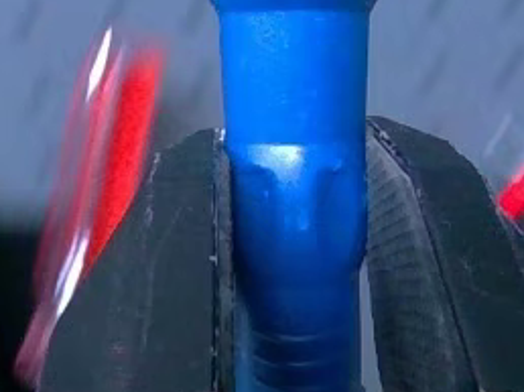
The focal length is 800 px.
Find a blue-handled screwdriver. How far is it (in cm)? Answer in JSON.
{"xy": [293, 181], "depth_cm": 9.0}
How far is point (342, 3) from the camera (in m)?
0.091
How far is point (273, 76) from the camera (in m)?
0.089
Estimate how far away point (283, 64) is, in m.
0.089
